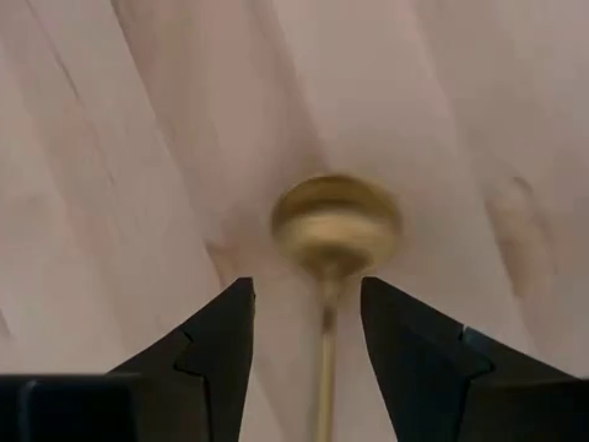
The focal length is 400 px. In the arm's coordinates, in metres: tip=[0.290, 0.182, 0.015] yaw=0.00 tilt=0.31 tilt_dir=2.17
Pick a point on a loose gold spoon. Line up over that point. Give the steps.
Loose gold spoon: pixel (336, 221)
Where the gripper would land: (321, 272)
Gap right in the image: about 0.005 m
Gap up in the image: about 0.017 m
Image right, in the arm's axes = (cos(yaw), sin(yaw)) = (cos(0.00), sin(0.00)) = (1.000, 0.000)
Image up, in the arm's axes = (-sin(yaw), cos(yaw)) = (0.000, 1.000)
Move = gap right * image right + gap up * image up = 0.005 * (1.000, 0.000) + 0.017 * (0.000, 1.000) = (0.005, 0.017) m
Goal = tip + move = (0.290, 0.182) + (0.005, 0.017) = (0.295, 0.199) m
Length of the move = sqrt(0.005^2 + 0.017^2) = 0.018 m
Lined up before the move (within 0.02 m)? 0.018 < 0.02, so yes
